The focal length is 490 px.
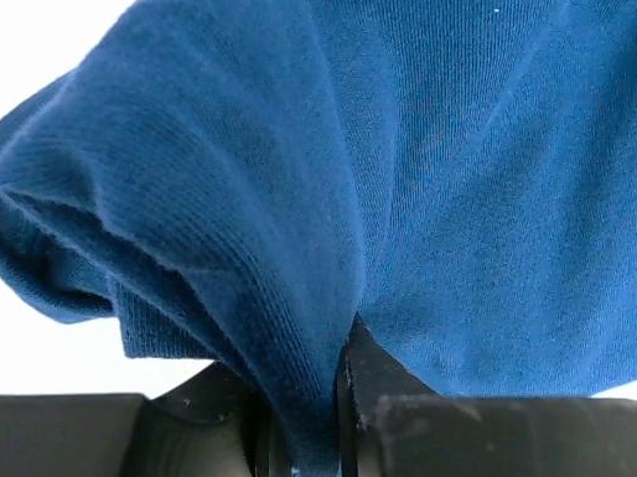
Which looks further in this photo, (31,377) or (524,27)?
(31,377)

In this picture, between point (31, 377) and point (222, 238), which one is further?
point (31, 377)

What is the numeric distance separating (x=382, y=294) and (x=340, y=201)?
5.6 cm

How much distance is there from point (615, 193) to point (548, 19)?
0.218ft

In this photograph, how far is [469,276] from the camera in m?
0.17

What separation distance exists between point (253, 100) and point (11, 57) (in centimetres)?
12.3

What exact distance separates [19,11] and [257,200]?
13.3 centimetres

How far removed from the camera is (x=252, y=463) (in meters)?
0.07

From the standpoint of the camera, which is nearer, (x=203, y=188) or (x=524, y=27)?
(x=203, y=188)

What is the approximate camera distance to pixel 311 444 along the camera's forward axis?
94mm

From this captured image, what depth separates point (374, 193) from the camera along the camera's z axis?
143 millimetres

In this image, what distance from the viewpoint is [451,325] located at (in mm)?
177

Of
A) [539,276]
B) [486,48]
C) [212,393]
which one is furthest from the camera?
[539,276]

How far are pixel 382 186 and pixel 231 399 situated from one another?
0.286 feet

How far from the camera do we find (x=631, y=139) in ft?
0.54

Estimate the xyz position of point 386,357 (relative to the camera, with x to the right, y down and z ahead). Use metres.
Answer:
(0.014, 0.024, 0.096)

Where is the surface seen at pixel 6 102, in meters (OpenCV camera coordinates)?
(-0.113, -0.049, 0.181)

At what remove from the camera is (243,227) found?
0.09 meters

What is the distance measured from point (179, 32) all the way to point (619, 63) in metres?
0.14

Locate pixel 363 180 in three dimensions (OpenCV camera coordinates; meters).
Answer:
(0.013, -0.016, 0.138)

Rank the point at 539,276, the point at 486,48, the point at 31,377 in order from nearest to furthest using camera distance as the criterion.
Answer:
the point at 486,48, the point at 539,276, the point at 31,377

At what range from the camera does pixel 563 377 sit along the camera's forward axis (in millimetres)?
181

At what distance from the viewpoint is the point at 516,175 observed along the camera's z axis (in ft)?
0.54
